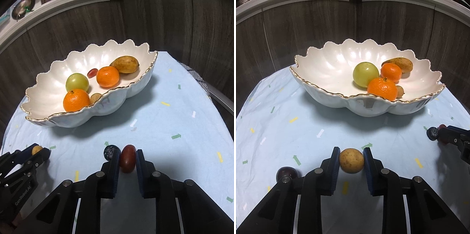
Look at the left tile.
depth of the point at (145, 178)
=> 6.8 centimetres
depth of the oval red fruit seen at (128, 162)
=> 11.0 centimetres
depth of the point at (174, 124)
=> 14.1 centimetres
